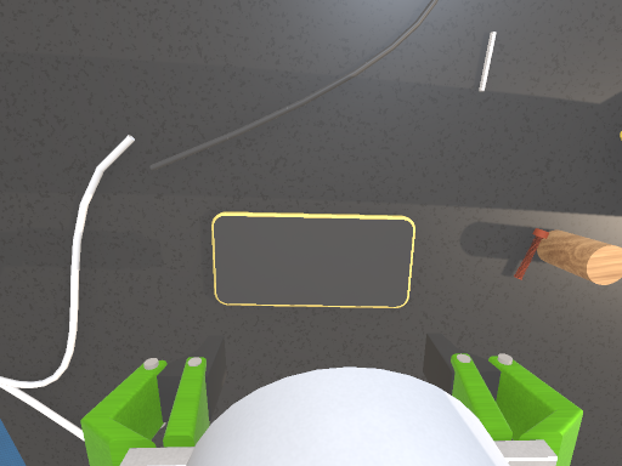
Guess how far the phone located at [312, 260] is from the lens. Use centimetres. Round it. Approx. 24 cm.
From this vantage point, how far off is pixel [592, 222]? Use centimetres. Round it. Approx. 24 cm.
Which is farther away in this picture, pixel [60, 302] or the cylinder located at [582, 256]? Pixel [60, 302].
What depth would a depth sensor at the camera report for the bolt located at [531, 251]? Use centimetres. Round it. Approx. 24 cm.
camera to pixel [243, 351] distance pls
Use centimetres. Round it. Approx. 26 cm.
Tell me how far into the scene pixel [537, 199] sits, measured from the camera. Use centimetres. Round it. Approx. 24 cm.
